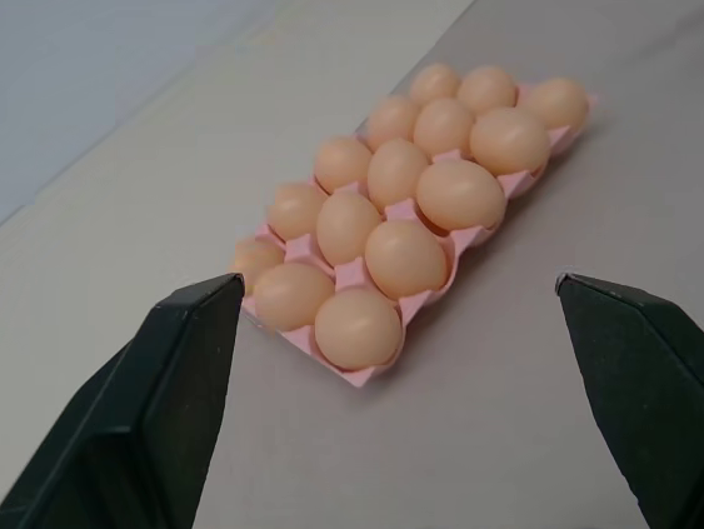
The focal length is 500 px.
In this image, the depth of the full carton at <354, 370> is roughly 23.1 centimeters.
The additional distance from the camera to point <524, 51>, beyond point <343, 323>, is 16.4 centimeters.
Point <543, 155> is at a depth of 26.1 centimeters.
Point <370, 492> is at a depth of 21.1 centimeters.
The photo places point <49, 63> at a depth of 55.4 centimeters.
